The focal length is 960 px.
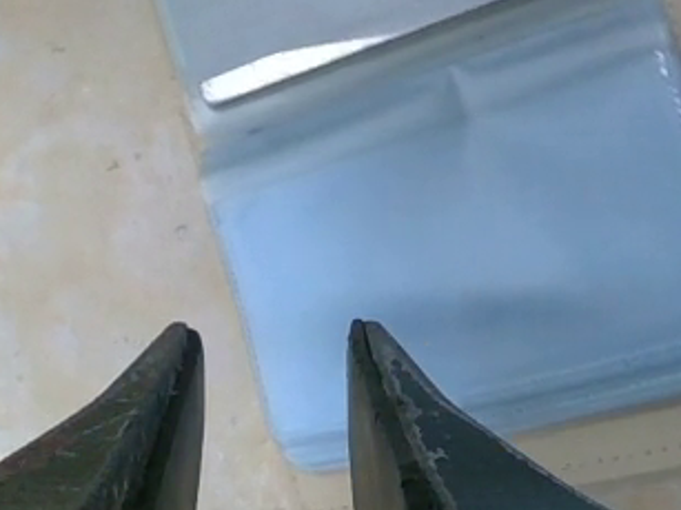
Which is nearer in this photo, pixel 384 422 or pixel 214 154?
pixel 384 422

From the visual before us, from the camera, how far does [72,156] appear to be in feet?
0.724

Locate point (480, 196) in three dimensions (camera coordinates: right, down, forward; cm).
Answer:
(2.7, -1.2, 19.0)

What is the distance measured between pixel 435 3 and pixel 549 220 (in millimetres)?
48

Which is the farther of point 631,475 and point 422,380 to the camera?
point 631,475

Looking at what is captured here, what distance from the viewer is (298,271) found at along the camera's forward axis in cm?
19.4

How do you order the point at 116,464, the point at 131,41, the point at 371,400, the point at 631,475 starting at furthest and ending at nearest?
the point at 131,41
the point at 631,475
the point at 371,400
the point at 116,464

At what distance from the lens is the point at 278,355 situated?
19.7cm

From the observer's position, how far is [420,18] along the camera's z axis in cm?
19.0

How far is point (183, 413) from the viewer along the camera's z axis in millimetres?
120

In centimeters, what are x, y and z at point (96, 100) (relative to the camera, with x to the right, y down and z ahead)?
(-5.6, -3.5, 21.7)

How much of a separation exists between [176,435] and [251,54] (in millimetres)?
106

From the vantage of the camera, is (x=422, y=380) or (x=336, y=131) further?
(x=336, y=131)

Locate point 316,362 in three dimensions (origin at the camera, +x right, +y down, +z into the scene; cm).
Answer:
(-0.5, 2.2, 19.5)

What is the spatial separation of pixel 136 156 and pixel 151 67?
0.067 ft

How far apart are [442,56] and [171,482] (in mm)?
111

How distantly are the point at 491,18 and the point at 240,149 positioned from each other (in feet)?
0.187

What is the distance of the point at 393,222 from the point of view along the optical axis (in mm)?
193

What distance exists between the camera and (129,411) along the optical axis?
10.4cm

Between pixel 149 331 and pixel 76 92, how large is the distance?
0.190ft

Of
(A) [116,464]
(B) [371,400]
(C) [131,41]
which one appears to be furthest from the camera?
(C) [131,41]

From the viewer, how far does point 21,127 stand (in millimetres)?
224

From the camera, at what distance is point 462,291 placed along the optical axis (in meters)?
0.191
